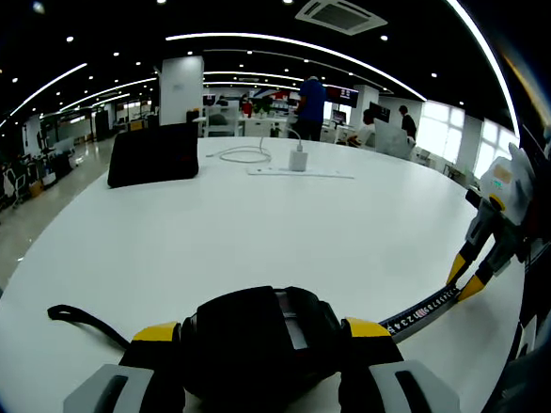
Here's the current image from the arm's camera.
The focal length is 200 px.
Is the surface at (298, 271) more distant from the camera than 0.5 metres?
nope
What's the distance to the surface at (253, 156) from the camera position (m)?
roughly 0.628 metres
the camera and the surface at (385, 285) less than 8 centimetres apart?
nope
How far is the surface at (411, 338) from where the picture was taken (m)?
roughly 0.129 metres
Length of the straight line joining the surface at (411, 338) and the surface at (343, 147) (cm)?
roughly 110.1 centimetres
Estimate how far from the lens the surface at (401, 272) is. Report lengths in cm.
roughly 21.3 centimetres
